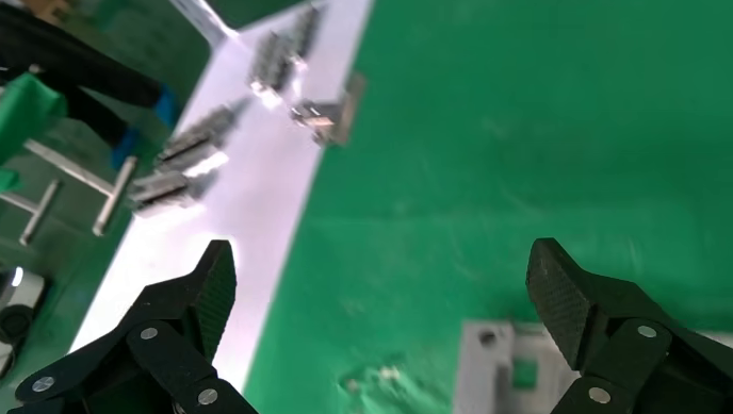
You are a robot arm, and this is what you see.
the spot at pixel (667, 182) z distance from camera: 23.7 centimeters
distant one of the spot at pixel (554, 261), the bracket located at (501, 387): The bracket located at (501, 387)
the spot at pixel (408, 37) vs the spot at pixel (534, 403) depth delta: 18.6 centimeters
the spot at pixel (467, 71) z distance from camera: 34.7 centimeters
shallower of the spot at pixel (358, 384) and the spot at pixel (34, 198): The spot at pixel (358, 384)
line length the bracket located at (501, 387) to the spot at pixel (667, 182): 13.2 centimeters
